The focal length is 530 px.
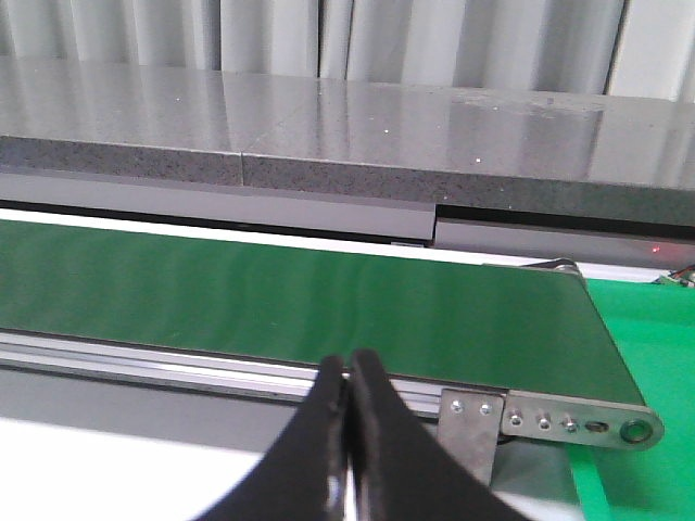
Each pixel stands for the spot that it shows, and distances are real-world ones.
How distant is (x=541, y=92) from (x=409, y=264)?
819 mm

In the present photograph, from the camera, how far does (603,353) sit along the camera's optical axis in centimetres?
33.0

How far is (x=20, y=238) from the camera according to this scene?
1.463 feet

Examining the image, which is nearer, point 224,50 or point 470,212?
point 470,212

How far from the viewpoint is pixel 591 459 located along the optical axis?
0.994 ft

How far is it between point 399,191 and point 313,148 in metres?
0.121

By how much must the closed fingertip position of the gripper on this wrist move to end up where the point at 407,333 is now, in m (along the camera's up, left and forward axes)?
(-0.023, -0.038, 0.224)

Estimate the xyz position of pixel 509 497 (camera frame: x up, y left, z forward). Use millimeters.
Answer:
(-147, -98, 318)

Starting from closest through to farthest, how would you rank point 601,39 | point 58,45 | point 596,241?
point 596,241, point 601,39, point 58,45

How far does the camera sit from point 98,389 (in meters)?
0.390

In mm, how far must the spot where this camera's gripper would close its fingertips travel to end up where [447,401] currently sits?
199

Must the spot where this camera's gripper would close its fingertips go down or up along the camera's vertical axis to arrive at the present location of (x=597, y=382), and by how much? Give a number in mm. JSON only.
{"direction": "down", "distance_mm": 44}

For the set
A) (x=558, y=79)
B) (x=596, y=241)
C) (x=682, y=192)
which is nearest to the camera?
(x=682, y=192)

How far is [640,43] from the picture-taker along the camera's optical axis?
1059 mm

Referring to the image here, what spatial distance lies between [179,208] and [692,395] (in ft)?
1.776

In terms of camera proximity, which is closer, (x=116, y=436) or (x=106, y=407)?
(x=116, y=436)

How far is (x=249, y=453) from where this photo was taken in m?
0.342

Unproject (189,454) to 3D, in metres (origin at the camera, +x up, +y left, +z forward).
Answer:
(-0.130, 0.097, 0.339)

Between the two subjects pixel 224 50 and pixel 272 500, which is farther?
pixel 224 50

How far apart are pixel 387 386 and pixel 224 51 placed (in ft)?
4.125

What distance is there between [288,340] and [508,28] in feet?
3.392

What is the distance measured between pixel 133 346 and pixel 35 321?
0.071 m

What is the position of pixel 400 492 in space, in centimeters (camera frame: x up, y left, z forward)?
(-3.0, -0.7, 6.6)

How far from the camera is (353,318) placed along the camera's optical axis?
354mm

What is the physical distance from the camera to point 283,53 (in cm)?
121.3

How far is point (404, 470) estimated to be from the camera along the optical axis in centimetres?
7.1

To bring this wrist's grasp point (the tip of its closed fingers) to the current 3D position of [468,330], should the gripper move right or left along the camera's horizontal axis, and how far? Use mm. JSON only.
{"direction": "right", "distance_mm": 78}
